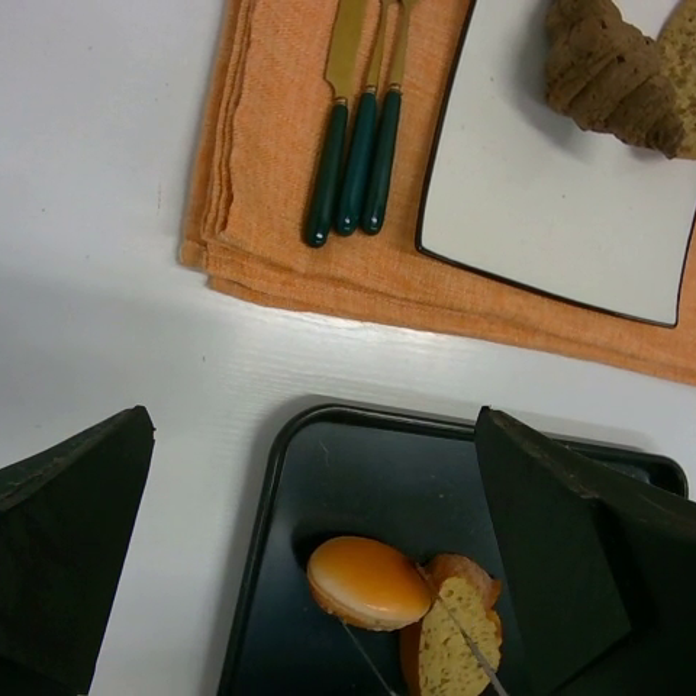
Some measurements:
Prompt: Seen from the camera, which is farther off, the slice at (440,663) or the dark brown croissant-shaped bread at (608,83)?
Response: The slice, by depth.

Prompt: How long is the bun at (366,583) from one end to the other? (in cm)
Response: About 8.3 centimeters.

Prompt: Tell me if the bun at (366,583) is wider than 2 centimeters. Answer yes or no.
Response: Yes

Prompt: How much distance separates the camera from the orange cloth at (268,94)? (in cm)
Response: 30.4 centimeters from the camera.

